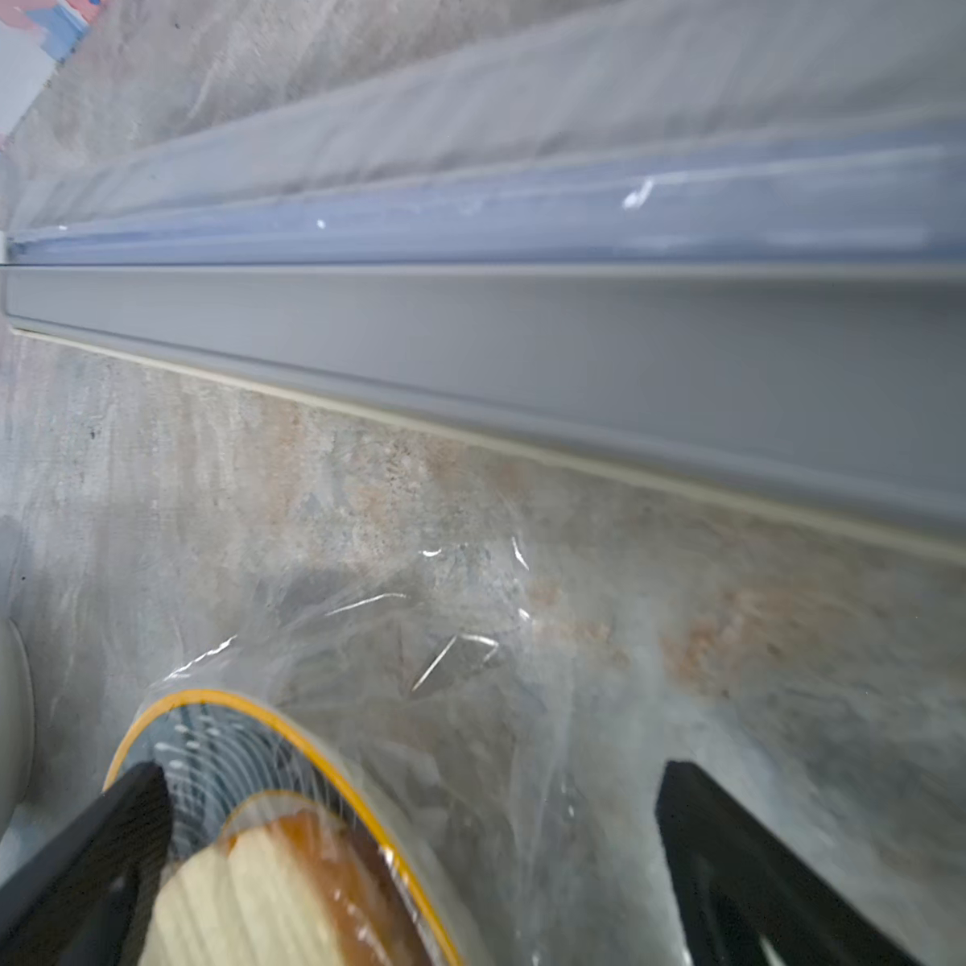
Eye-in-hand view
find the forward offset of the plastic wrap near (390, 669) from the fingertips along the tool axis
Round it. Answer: Projected onto the approach axis, the distance from the fingertips to the plastic wrap near (390, 669) comes to 6 centimeters.
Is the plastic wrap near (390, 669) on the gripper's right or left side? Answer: In the photo, the plastic wrap near (390, 669) is found to the left of the gripper.
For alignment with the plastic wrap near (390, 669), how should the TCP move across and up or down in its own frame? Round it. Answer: The sideways and vertical offset from the gripper's axis to the plastic wrap near (390, 669) is 1 centimeter to the left and 3 centimeters down.
